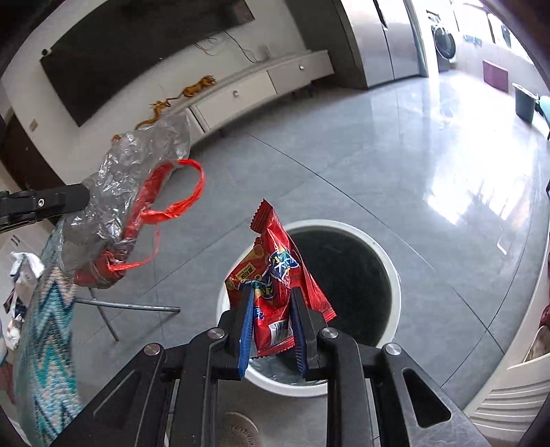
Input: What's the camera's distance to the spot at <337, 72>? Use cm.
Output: 130.2cm
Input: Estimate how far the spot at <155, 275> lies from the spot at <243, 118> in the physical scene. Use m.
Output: 1.482m
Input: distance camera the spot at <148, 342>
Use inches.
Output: 24.2in
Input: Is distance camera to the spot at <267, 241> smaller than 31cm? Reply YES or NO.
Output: YES
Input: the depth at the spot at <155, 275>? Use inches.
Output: 32.2in
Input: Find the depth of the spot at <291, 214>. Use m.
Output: 0.735m
